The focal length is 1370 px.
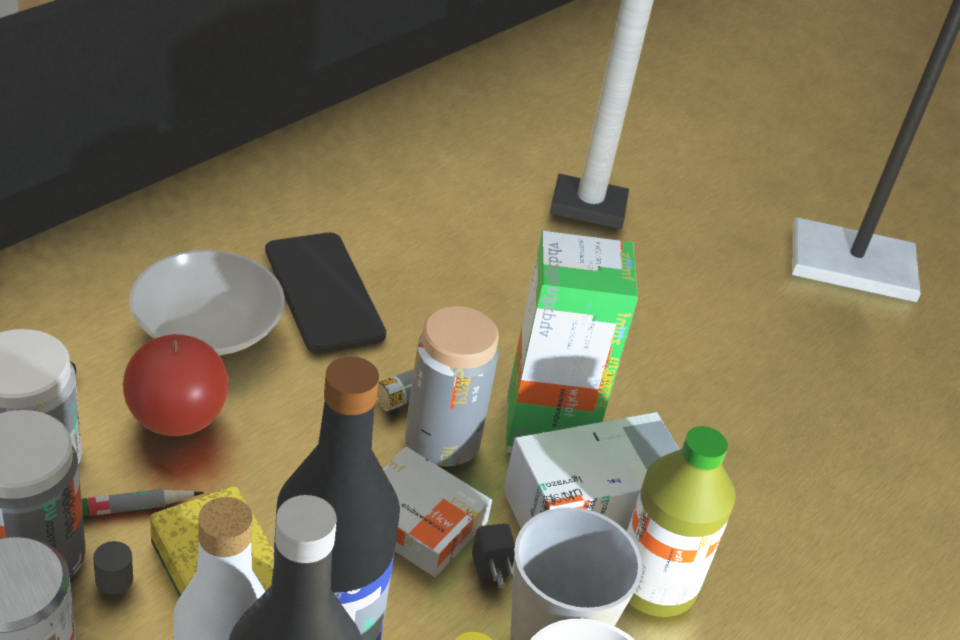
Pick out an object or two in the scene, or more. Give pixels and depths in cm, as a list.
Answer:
- bowl (208, 299): 123.2 cm
- cap (113, 567): 97.7 cm

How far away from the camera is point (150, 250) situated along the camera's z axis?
50.26 inches

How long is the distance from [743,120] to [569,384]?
0.616 metres

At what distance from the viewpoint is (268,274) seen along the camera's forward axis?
1227 mm

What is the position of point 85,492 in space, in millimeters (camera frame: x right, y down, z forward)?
(-306, 134, 1058)

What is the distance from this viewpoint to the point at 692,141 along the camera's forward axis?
153.9 cm

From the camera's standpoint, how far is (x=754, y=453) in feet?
3.897

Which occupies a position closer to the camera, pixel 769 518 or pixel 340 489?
pixel 340 489

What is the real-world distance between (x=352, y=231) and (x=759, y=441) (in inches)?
17.34

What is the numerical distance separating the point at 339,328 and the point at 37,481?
0.370 meters

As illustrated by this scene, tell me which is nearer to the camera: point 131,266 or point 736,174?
point 131,266

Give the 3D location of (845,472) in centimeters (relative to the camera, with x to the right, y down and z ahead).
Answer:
(31.8, 13.2, 118.6)

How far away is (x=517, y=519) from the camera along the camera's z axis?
1.094 m

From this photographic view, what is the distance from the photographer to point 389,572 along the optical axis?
2.848 feet

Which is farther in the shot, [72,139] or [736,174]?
[736,174]

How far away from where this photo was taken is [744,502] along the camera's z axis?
1.144 m

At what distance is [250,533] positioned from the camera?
772 millimetres

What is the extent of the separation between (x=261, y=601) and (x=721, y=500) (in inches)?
14.83
